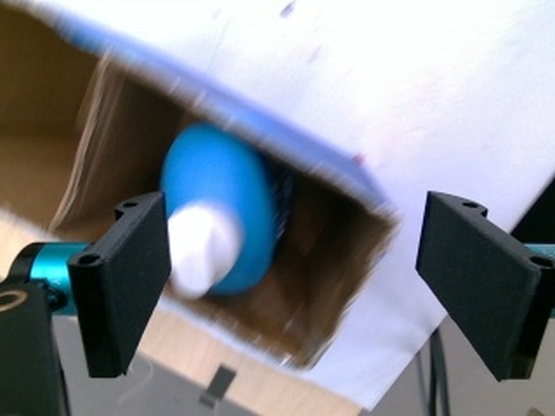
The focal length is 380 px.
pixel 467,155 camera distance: 12.7 inches
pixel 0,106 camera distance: 10.0 inches
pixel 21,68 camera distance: 10.1 inches
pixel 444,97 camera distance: 12.3 inches
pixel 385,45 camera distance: 12.0 inches
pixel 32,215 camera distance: 7.7 inches
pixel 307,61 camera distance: 12.3 inches
